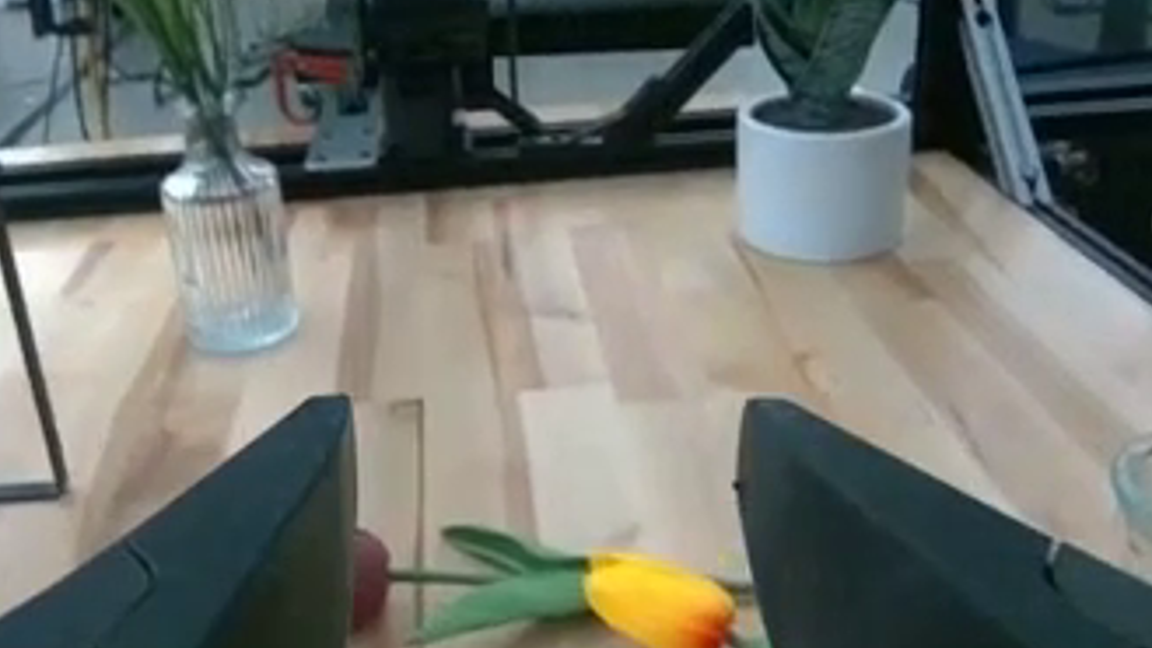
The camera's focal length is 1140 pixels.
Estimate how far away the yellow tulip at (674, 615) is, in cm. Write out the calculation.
Real size: about 5.2 cm
Edges: (588, 572), (726, 641)
Apparent size = sqrt((726 - 588)^2 + (641 - 572)^2) = 154 px
Depth = focal length * real size / apparent size = 1140 * 5.2 / 154 = 38.5 cm
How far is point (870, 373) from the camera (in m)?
0.552
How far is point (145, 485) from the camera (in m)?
0.509
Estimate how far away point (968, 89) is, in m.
0.791
